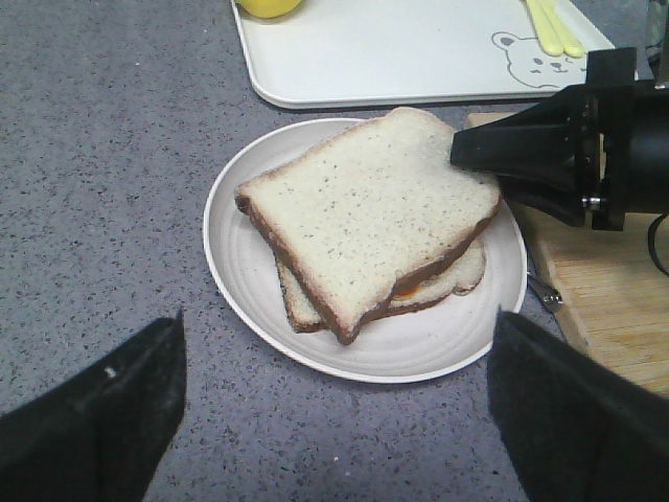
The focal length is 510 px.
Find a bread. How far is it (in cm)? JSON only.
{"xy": [368, 214], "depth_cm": 28.8}
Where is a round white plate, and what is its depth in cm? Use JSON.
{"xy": [429, 344], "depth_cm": 29.2}
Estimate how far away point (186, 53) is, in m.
0.435
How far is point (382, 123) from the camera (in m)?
0.336
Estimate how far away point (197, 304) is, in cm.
29.2
